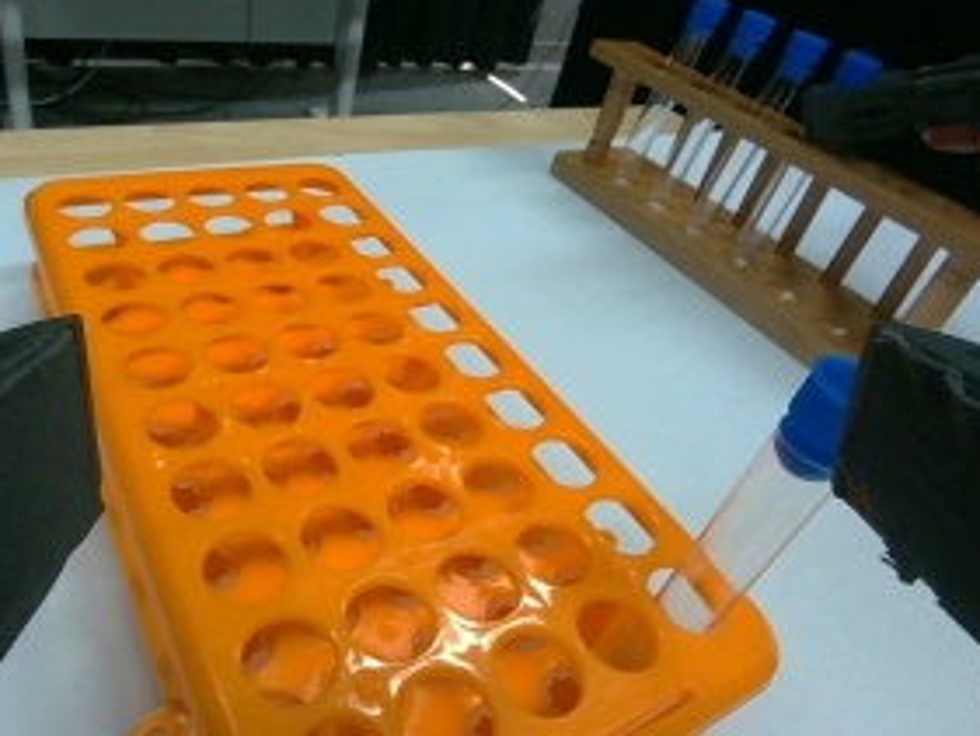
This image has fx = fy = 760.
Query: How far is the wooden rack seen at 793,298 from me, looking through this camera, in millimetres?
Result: Close to 383 millimetres.
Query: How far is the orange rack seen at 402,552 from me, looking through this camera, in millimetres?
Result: Close to 170 millimetres.
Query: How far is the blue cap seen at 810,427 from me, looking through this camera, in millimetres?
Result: Close to 134 millimetres.
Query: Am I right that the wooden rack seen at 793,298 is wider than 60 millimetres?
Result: Yes.
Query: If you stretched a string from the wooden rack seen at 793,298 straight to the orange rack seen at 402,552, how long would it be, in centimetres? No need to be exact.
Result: About 30 centimetres, straight-line.
